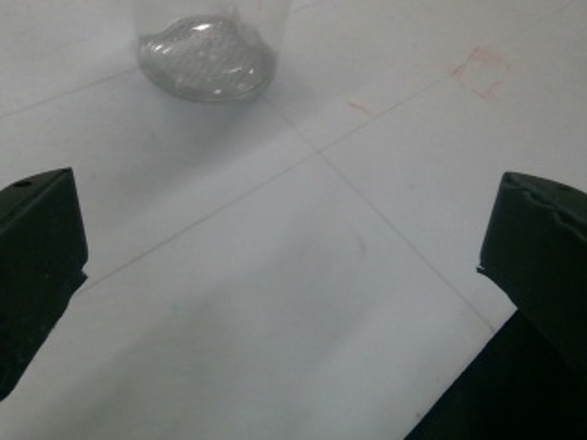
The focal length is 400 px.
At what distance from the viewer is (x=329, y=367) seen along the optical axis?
14.3 centimetres

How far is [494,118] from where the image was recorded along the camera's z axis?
236mm

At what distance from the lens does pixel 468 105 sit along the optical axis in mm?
237

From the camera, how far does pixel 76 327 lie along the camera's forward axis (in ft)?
0.423

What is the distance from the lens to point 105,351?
5.01 inches

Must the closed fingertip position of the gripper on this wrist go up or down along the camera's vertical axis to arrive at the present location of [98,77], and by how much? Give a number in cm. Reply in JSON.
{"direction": "up", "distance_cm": 6.6}

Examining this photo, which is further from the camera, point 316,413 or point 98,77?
point 98,77

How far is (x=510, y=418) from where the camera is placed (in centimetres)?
14.8

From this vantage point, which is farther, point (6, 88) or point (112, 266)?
point (6, 88)

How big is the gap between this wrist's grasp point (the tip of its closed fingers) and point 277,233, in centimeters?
5.9

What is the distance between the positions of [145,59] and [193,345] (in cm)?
14.9

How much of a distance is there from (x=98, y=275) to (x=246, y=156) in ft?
0.272

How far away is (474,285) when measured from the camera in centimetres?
17.5

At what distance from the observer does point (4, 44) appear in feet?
0.611

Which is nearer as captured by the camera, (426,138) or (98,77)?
(98,77)

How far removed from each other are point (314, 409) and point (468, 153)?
0.154 meters

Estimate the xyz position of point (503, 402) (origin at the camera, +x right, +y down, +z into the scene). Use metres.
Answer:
(0.076, 0.066, 0.150)

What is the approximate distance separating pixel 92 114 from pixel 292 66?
0.359 feet

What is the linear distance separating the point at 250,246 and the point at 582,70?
26.6 centimetres

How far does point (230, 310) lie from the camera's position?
145 mm

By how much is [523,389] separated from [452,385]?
0.028 meters

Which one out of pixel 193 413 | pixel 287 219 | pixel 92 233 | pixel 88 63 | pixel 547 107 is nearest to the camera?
pixel 193 413

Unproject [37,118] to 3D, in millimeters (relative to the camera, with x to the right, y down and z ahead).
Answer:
(-115, -46, 169)

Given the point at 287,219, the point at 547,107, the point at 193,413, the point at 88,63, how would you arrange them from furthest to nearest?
the point at 547,107
the point at 88,63
the point at 287,219
the point at 193,413

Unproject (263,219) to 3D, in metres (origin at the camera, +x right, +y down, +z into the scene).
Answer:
(-0.013, 0.000, 0.168)

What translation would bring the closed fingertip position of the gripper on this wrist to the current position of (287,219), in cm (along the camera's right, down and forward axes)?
(0.2, 0.4, 6.3)

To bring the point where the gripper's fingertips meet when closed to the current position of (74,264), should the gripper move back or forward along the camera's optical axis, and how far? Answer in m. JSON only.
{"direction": "back", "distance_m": 0.031}
